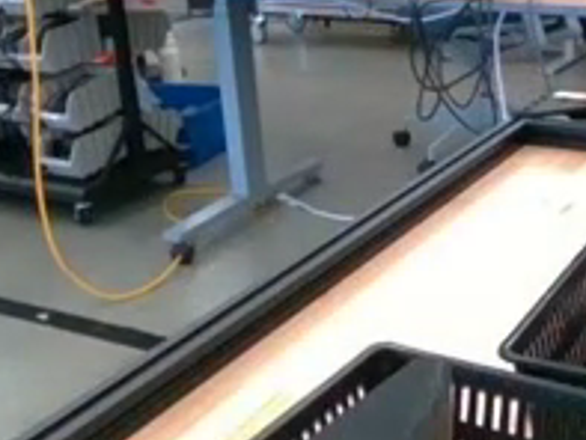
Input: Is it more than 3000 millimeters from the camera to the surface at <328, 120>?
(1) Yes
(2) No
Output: 1
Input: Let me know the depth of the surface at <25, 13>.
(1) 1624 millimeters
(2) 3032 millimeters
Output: 2
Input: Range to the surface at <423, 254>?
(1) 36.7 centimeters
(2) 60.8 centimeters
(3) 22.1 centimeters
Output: 2
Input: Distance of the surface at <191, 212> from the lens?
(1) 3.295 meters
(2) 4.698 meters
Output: 1
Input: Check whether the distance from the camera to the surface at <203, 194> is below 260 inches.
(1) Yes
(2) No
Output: 1
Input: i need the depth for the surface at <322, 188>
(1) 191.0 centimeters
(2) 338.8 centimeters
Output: 2
